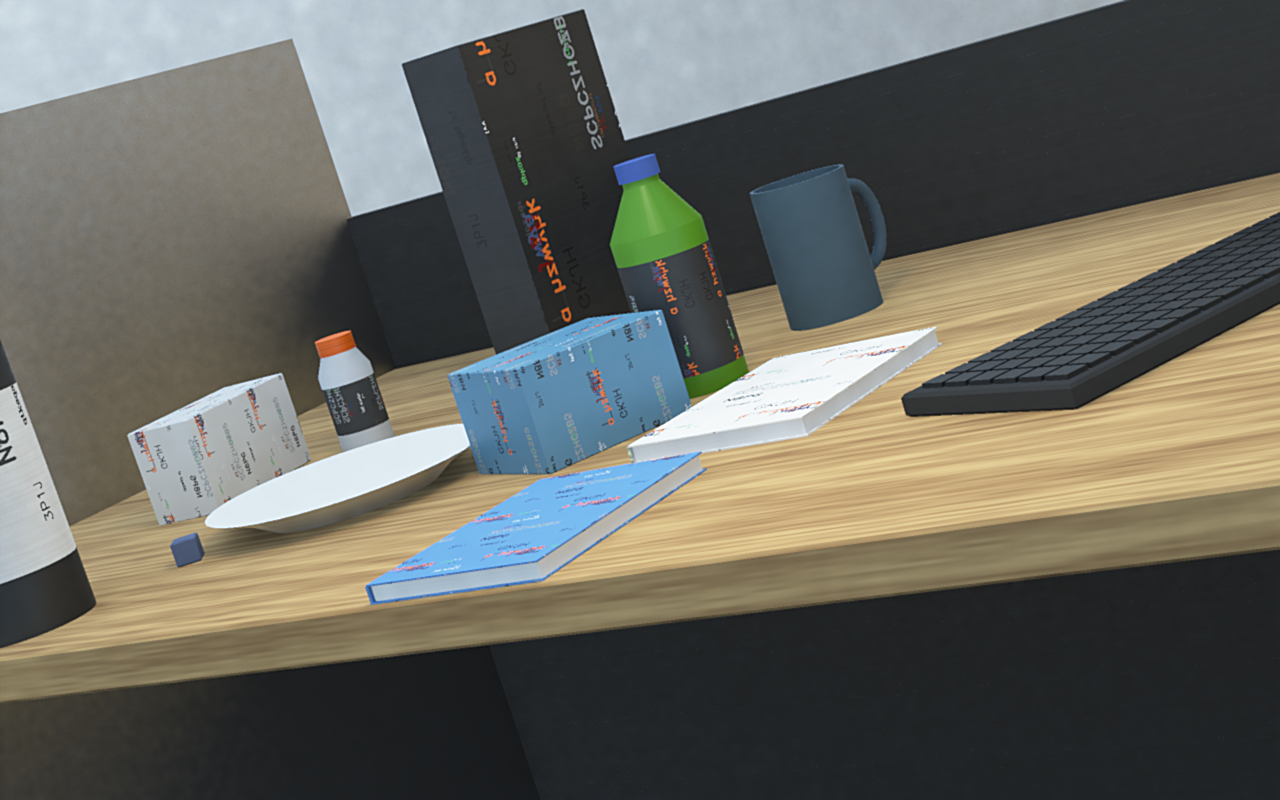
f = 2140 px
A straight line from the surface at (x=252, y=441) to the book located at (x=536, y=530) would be 0.57 meters long.
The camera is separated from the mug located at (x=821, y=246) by 1.59 meters.
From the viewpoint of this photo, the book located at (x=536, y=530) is 1.16 meters away.
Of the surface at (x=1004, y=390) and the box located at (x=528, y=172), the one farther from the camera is the box located at (x=528, y=172).
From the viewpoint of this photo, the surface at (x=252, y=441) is 1.67 meters away.
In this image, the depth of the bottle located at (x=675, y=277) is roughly 1.46 meters.
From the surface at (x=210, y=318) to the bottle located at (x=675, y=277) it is 0.66 meters.
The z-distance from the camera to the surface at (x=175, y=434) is 1.61 meters.
